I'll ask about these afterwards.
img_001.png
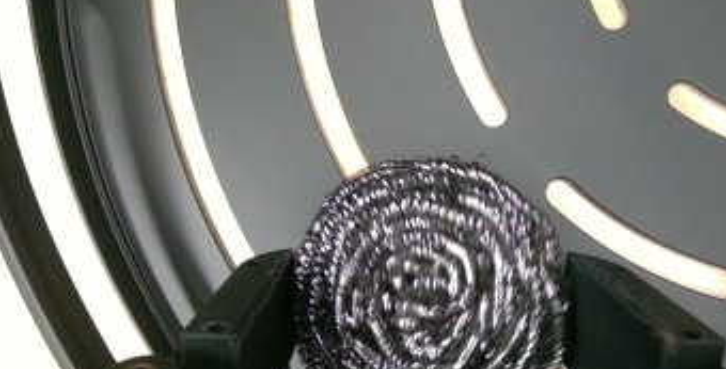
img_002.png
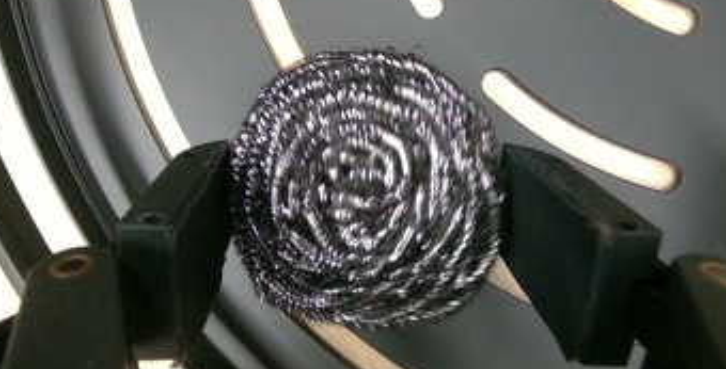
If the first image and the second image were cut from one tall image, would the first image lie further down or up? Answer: up
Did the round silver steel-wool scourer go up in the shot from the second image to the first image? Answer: no
